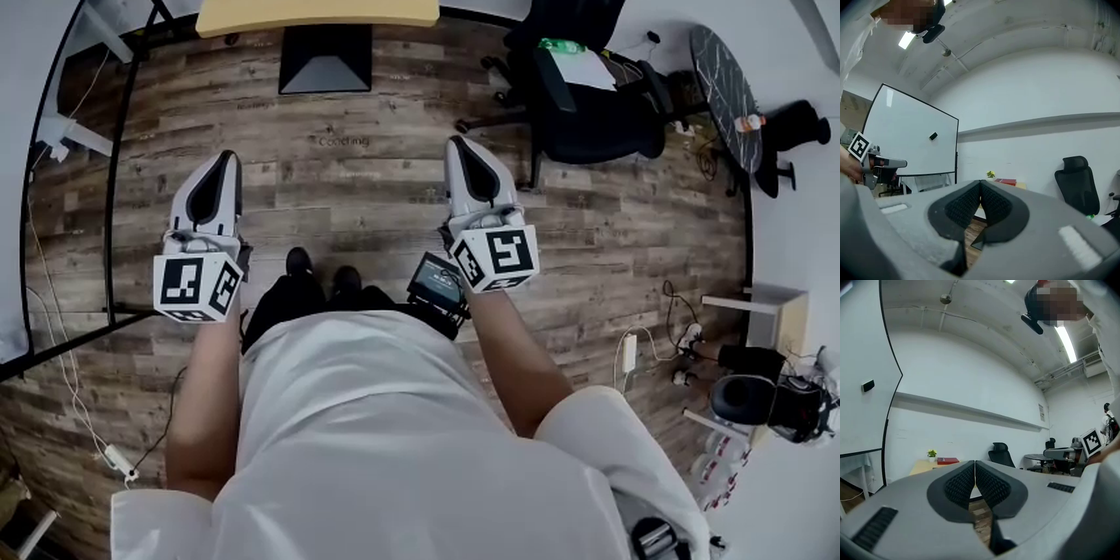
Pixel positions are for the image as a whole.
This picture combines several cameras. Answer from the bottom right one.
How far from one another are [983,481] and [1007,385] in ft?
6.093

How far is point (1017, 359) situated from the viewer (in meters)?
1.870

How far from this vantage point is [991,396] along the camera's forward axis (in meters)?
1.334

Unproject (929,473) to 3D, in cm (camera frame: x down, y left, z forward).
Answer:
(5.5, 5.1, 6.7)

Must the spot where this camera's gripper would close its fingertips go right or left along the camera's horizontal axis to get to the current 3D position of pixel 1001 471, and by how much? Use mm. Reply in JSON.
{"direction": "right", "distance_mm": 20}

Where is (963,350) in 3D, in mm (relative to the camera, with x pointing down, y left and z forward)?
(-1335, 295, 1279)

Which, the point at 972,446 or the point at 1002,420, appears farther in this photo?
the point at 1002,420

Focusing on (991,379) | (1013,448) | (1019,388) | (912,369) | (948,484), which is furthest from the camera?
(1019,388)

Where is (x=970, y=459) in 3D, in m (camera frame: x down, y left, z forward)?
(0.573, 0.134, 1.119)

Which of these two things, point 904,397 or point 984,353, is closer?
point 904,397

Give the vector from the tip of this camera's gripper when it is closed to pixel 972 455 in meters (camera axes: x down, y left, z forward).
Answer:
(0.464, 0.108, 1.037)

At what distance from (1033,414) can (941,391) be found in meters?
2.174

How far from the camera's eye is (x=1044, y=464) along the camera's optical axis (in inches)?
69.05

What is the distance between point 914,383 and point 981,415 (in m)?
1.052

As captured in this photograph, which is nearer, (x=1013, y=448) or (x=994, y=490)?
(x=994, y=490)

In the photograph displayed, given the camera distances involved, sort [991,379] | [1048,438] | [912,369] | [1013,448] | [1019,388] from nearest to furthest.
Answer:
[912,369] < [991,379] < [1013,448] < [1019,388] < [1048,438]

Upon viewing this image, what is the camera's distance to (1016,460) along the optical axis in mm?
1566

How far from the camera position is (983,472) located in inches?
3.54

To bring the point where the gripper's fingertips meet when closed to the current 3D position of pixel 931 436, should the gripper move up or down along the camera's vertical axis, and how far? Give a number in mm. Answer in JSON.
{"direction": "down", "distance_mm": 159}

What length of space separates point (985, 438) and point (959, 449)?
1.477ft

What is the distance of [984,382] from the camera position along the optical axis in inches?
52.70

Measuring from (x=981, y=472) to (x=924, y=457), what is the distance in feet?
3.551

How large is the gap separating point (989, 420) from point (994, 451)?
0.512m

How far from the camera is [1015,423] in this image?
1751 millimetres

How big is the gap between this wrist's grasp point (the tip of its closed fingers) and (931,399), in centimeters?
105.2

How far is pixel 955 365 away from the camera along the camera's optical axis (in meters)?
1.128

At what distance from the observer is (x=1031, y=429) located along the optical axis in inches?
80.92
